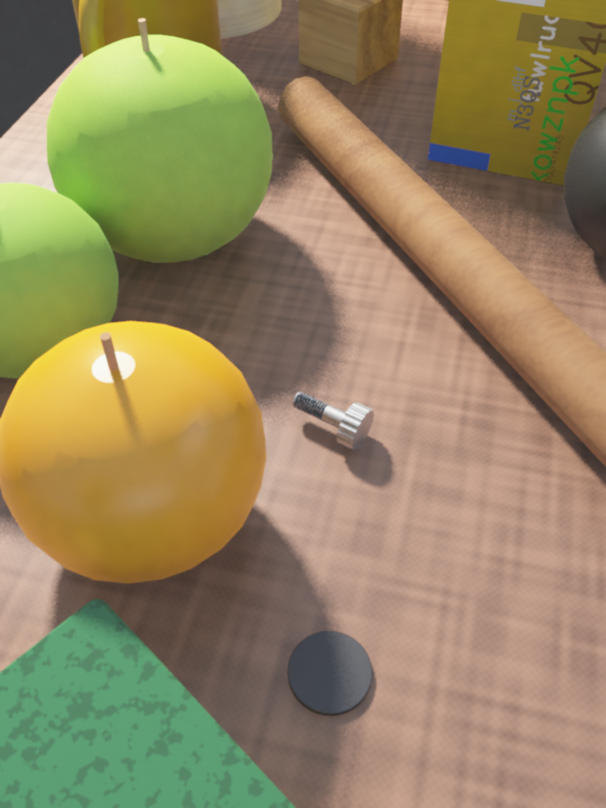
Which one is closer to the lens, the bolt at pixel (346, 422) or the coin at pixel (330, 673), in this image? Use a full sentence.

Measured from the camera, the closer of the bolt at pixel (346, 422) and the coin at pixel (330, 673) is the coin.

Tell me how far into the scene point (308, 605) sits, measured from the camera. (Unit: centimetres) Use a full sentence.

The estimated depth of point (308, 605) from the camera is 21.5 centimetres.

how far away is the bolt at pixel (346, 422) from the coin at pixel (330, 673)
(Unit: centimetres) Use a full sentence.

Going straight from the coin at pixel (330, 673) to the bolt at pixel (346, 422) covers 7.6 centimetres.

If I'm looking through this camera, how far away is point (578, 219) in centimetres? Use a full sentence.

Point (578, 219) has a depth from the camera of 29.3 centimetres.

